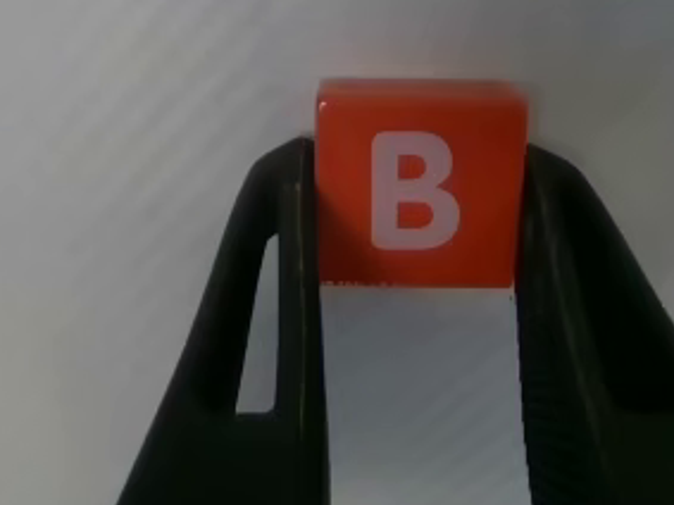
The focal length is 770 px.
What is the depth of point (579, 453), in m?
0.078
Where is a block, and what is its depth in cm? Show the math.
Pixel: (417, 139)
Edge pixels: (318, 180), (521, 184)
Size in the image = sqrt((521 - 318)**2 + (184 - 180)**2) = 203 px
True size ~ 3.0 cm
Distance from the camera = focal length * true size / size in the image = 770 * 3.0 / 203 = 11.4 cm
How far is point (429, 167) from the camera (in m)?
0.112
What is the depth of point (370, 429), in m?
0.145
